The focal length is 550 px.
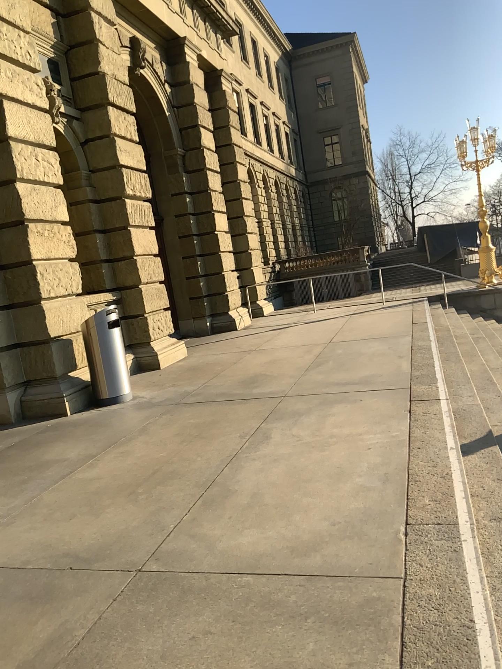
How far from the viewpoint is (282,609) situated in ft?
8.05

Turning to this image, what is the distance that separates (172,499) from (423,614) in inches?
77.0

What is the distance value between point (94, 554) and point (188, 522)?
57cm

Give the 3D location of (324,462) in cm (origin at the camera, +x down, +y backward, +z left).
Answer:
(99, -406, -54)

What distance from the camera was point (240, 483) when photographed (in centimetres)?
388

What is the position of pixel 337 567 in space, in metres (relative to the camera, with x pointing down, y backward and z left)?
(1.17, -2.71, -0.43)

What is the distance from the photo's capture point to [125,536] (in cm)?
335

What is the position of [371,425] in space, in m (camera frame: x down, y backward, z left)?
(0.84, -4.70, -1.03)

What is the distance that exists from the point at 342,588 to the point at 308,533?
55 centimetres

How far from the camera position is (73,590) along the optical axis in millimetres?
2840

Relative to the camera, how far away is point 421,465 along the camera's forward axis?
12.2 ft

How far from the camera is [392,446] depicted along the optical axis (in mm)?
4184

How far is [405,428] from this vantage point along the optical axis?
178 inches

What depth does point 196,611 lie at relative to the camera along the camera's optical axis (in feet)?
8.28

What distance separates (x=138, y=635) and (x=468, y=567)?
1515 millimetres

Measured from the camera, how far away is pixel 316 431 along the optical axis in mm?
4758
